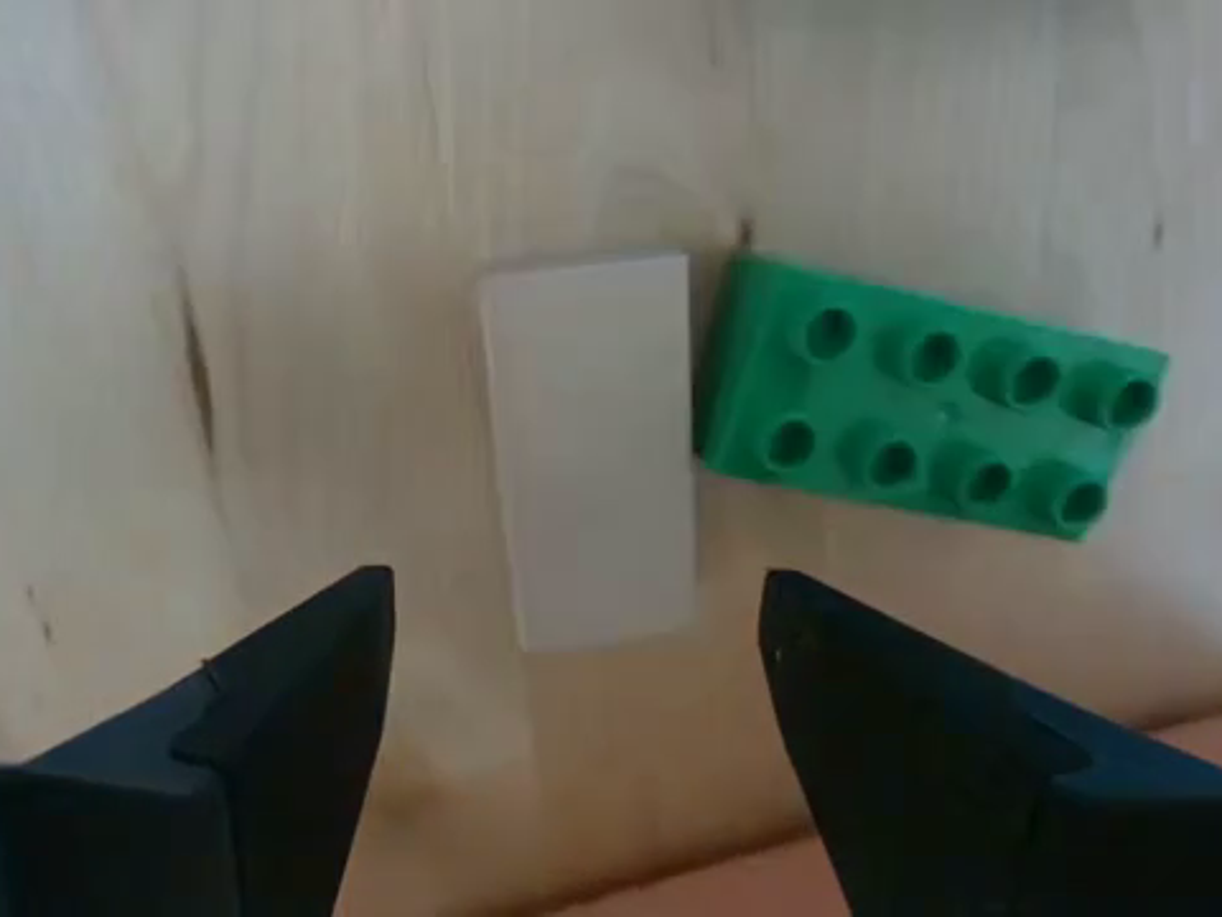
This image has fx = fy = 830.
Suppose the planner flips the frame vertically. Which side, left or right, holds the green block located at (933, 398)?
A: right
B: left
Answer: A
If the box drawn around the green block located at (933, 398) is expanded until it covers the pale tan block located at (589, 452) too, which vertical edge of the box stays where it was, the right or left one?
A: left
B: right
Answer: B
